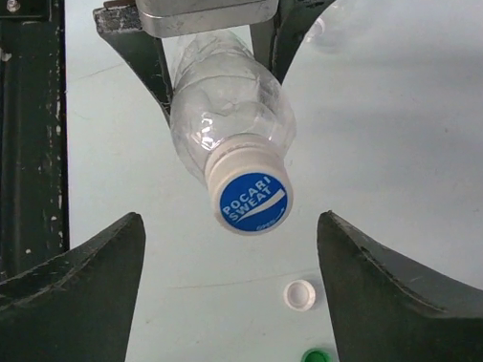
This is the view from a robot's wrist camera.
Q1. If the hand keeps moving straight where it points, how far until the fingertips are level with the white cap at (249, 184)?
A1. About 0.5 centimetres, forward only.

